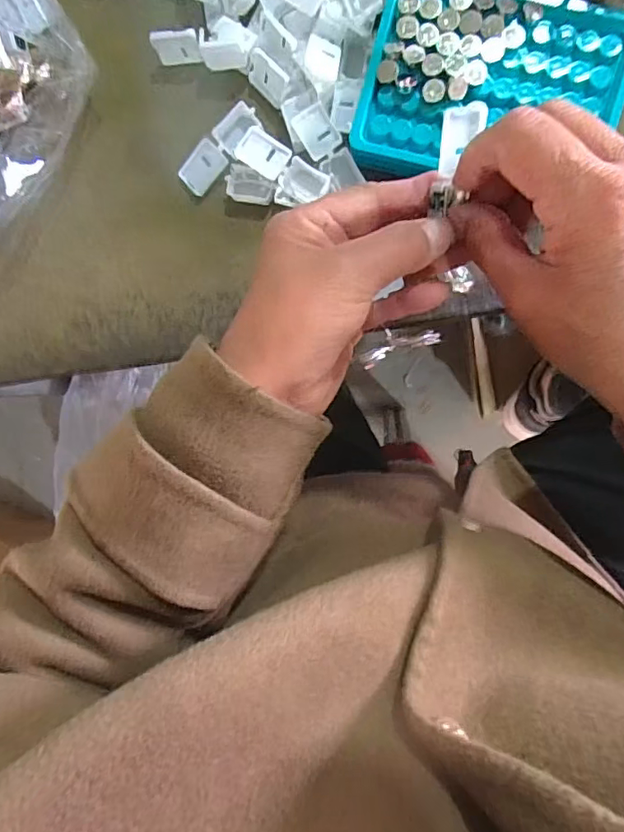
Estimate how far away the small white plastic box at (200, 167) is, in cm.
30.7
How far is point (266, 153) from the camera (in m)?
0.29
